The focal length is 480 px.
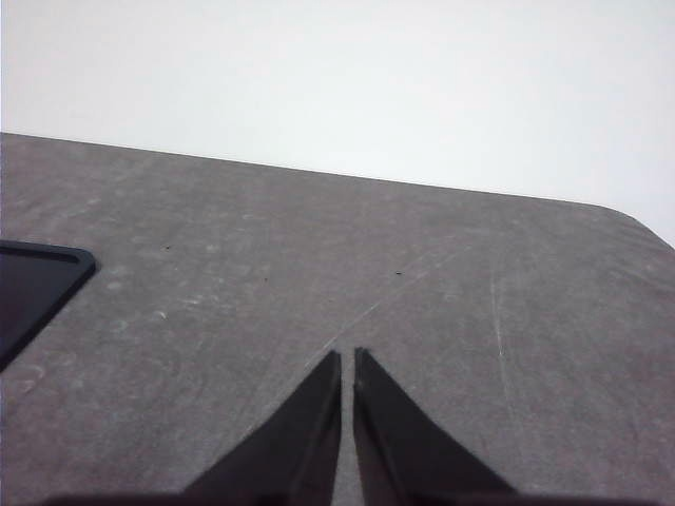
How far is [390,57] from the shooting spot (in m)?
0.652

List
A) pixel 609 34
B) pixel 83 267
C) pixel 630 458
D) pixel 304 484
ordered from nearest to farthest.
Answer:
pixel 304 484, pixel 630 458, pixel 83 267, pixel 609 34

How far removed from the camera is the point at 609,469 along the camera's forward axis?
0.950 feet

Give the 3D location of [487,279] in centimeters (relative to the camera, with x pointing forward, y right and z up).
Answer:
(48.9, 14.5, -2.9)

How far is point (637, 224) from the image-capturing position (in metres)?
0.708

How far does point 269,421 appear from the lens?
0.087 m

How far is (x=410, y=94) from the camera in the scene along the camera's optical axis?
674 millimetres

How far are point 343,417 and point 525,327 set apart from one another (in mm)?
200

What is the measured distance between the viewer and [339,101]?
681 millimetres

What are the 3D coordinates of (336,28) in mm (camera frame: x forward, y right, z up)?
(639, -13, 297)

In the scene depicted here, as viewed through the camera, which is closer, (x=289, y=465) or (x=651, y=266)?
(x=289, y=465)

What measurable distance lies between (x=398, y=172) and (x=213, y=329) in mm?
446

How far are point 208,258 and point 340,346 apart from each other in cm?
17.0

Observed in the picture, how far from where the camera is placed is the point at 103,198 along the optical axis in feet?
1.780

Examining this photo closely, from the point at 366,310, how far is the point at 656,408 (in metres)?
0.225

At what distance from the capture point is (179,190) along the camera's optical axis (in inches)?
23.38

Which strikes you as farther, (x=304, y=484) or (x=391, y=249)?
(x=391, y=249)

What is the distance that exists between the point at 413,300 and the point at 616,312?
0.656ft

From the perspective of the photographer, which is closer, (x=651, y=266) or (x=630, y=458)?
(x=630, y=458)

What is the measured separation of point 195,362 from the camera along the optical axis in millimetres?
328

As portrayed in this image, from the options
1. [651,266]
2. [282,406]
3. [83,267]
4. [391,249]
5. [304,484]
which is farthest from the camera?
[651,266]

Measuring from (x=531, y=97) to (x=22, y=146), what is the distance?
0.711 metres

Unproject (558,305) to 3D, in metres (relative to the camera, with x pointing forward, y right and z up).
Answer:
(0.459, 0.203, -0.051)
